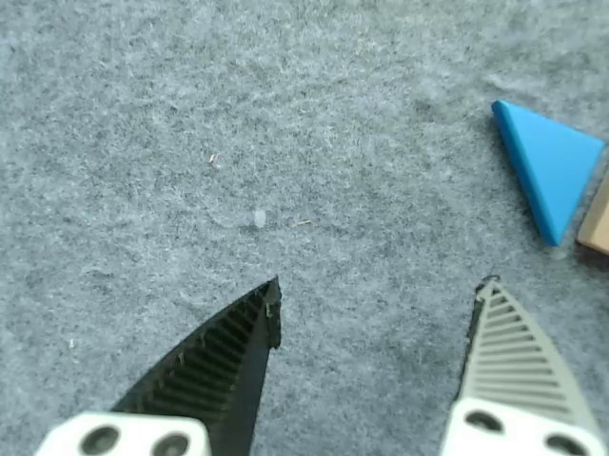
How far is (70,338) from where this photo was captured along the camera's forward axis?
6.04 inches

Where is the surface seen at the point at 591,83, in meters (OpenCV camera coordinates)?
(0.090, -0.045, 0.134)

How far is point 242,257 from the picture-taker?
146 millimetres

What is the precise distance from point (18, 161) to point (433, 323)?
15.3cm

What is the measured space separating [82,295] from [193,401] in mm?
88

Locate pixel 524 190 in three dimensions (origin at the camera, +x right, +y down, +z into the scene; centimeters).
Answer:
(6.9, -1.2, 13.4)

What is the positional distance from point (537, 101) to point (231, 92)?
0.10m

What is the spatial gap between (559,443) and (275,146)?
10.9 cm

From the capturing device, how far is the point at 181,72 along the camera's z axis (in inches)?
5.69

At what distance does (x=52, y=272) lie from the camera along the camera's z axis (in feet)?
0.50

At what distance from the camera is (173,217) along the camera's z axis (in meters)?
0.15

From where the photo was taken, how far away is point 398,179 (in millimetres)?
141

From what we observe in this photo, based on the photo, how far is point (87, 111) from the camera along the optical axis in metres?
0.15

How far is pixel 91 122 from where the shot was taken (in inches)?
5.83
